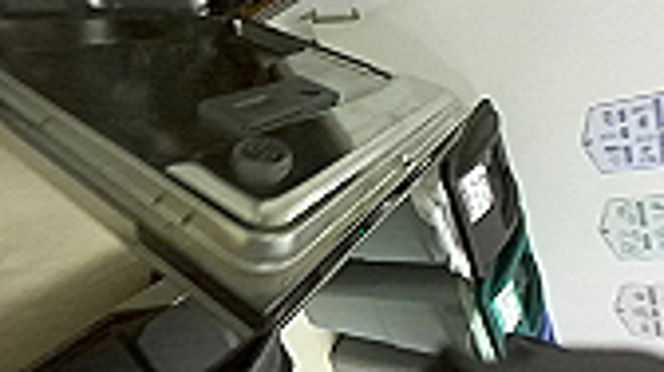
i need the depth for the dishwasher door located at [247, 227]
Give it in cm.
28.4 cm or so.

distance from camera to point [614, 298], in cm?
About 117.6 cm.

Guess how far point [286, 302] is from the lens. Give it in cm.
Close to 28.9 cm.

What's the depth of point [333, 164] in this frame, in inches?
14.5 in or so.

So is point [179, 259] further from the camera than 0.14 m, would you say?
yes

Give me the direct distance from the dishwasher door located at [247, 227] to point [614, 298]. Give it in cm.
Best guess: 138.0 cm.

